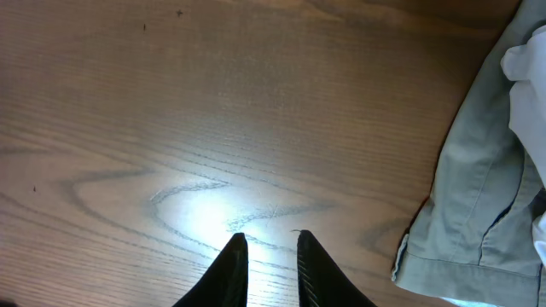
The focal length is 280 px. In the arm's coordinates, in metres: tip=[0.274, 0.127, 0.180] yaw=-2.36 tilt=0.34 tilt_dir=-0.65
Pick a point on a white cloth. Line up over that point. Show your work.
White cloth: pixel (524, 60)
Going straight down, the gripper lands at: (280, 169)
Error right in the image ≈ 0.215 m
Error up in the image ≈ 0.106 m
Image right, in the arm's axes = (cos(yaw), sin(yaw)) = (cos(-2.36), sin(-2.36)) = (-0.710, -0.704)
Image up, in the arm's axes = (-sin(yaw), cos(yaw)) = (0.704, -0.710)
Move = error right × image right + error up × image up = 0.215 × (-0.710, -0.704) + 0.106 × (0.704, -0.710) = (-0.078, -0.227) m
New position = tip + move = (0.274, 0.127) + (-0.078, -0.227) = (0.196, -0.100) m
Length of the move = √((-0.078)² + (-0.227)²) = 0.240 m
Lined up already (within 0.02 m)? 0.240 ≥ 0.02, so no
